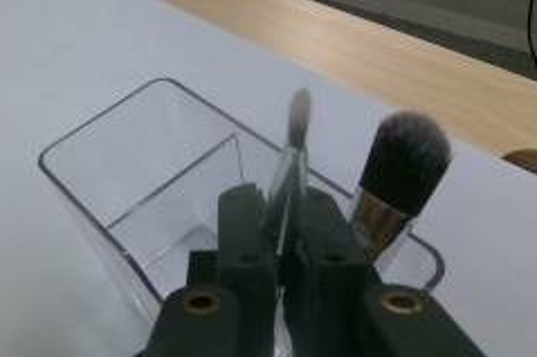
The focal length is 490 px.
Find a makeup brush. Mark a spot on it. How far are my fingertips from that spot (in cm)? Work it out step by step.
Where the fingertips would meet: at (266, 222), depth ≈ 11.2 cm
Makeup brush: at (410, 156), depth ≈ 12.1 cm
Ahead = object depth - fingertip depth = 12.1 - 11.2 = 0.9 cm
Right of the fingertips ≈ 3.6 cm
Down from the fingertips ≈ -1.6 cm
Total distance = sqrt(ahead^2 + right^2 + down^2) = sqrt(0.9^2 + 3.6^2 + (-1.6)^2) = 4.0 cm
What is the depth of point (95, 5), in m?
0.436
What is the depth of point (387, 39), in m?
0.392
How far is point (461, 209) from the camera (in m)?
0.255
